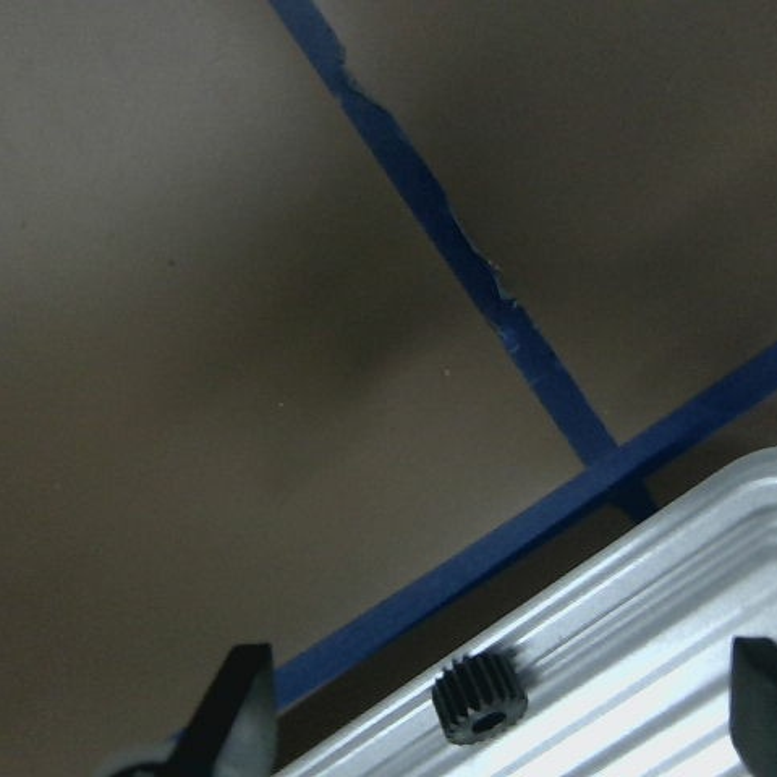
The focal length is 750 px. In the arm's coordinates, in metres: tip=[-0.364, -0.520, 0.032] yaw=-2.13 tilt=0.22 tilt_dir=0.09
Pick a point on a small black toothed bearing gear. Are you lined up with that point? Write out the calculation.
Small black toothed bearing gear: pixel (479, 700)
Going straight down, the gripper lands at: (506, 620)
Offset right in the picture ~ -0.006 m
Offset up in the picture ~ -0.015 m
Picture right, in the arm's axes = (cos(yaw), sin(yaw)) = (cos(-2.13), sin(-2.13)) = (-0.531, -0.848)
Picture up, in the arm's axes = (-sin(yaw), cos(yaw)) = (0.848, -0.531)
Move = offset right * picture right + offset up * picture up = -0.006 * (-0.531, -0.848) + (-0.015) * (0.848, -0.531) = (-0.010, 0.013) m
Goal = tip + move = (-0.364, -0.520) + (-0.010, 0.013) = (-0.374, -0.507) m
Distance to move = sqrt((-0.010)**2 + 0.013**2) = 0.016 m
Lined up (within 0.02 m)? 0.016 < 0.02, so yes
